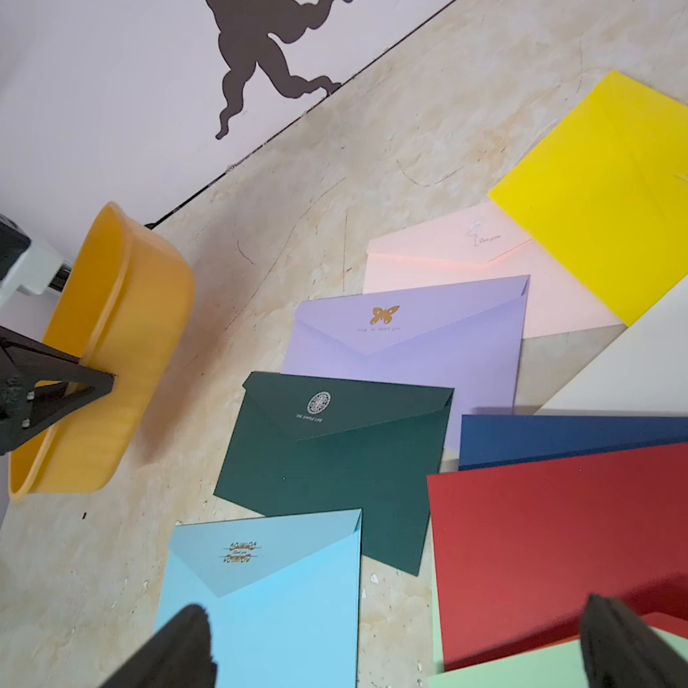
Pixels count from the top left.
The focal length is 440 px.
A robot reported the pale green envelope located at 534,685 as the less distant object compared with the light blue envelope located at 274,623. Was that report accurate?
yes
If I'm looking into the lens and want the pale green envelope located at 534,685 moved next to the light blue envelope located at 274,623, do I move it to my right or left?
right
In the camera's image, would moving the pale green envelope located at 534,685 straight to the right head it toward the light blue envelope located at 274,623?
no
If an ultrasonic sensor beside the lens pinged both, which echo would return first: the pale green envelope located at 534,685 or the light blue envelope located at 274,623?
the pale green envelope
